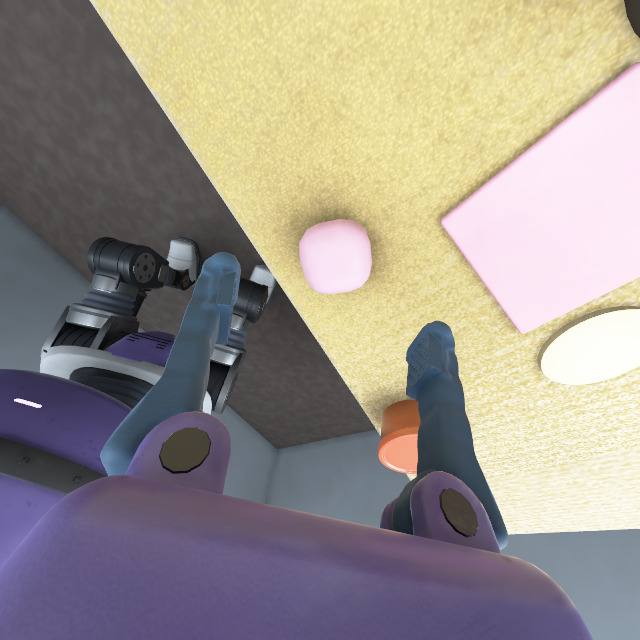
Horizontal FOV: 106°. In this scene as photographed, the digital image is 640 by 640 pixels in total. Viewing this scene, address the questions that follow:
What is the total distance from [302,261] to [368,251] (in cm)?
4.9

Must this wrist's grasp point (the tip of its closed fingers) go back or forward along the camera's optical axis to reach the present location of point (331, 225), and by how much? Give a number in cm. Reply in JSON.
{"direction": "forward", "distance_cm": 3.5}

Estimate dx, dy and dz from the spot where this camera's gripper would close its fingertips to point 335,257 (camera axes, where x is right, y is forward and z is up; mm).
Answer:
(5, 33, 37)

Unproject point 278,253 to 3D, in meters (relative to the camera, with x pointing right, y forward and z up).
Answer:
(-0.037, 0.216, 0.059)

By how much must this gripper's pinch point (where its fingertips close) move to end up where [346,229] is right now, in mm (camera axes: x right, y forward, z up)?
(12, 30, 56)

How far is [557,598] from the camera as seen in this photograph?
0.040m

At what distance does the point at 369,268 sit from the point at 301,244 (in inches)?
2.10

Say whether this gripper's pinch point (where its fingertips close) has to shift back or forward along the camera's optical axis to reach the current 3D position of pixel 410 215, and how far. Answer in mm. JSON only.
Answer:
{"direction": "forward", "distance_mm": 54}

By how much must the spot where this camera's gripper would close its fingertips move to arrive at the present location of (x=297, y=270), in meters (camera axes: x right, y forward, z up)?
(-0.027, 0.089, 0.040)

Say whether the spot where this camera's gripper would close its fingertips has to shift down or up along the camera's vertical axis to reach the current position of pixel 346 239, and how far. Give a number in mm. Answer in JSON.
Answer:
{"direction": "up", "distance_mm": 49}

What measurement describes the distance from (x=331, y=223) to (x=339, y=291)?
1.98 inches

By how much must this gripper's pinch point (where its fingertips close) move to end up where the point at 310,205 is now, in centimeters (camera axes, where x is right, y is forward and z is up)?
(-1.4, 5.6, 8.4)

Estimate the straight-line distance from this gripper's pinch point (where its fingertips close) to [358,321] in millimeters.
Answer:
121

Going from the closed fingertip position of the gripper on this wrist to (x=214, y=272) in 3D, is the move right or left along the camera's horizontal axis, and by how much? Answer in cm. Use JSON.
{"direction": "left", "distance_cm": 5.3}

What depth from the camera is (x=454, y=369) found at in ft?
0.359

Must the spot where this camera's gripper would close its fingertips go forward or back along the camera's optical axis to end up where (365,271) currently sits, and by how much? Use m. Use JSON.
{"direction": "forward", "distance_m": 0.044}

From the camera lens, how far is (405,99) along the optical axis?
0.152 meters

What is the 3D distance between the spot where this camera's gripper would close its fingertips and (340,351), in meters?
0.149

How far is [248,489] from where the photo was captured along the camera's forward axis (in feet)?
5.062

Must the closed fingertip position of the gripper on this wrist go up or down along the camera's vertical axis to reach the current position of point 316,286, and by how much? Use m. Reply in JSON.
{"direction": "up", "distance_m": 0.020}
